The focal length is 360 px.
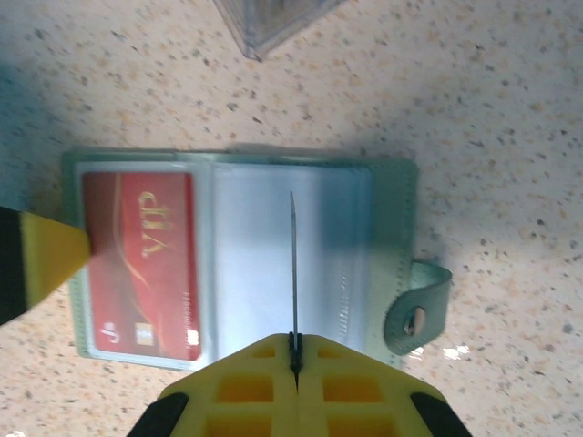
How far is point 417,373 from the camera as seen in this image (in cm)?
15.4

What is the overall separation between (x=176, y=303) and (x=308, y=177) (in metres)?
0.083

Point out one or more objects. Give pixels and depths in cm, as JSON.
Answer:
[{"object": "red card", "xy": [141, 264], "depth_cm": 16.2}, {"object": "holder", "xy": [274, 18], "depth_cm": 13.9}, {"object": "thin dark credit card", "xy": [293, 264], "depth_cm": 15.1}]

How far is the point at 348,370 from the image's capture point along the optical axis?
7.2 centimetres

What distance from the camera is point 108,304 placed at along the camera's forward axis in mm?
170

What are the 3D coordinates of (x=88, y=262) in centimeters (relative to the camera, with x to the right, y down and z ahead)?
(-9.7, 1.9, 16.8)

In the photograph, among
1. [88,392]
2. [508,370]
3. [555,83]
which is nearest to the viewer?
[555,83]

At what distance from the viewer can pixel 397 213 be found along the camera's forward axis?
0.466 ft

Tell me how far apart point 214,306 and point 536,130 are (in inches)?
5.75

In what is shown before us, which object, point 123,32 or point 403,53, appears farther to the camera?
point 123,32

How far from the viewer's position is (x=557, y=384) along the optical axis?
14.3 centimetres

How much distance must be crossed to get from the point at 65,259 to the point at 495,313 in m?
0.177

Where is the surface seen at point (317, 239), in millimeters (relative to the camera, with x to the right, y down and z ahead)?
(10, 7, 148)

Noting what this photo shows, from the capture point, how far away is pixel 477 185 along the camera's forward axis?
13.5cm

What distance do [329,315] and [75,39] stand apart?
0.166 m

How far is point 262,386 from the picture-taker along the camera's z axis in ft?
0.236

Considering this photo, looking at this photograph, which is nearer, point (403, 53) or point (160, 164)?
point (403, 53)

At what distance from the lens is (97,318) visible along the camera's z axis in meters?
0.173
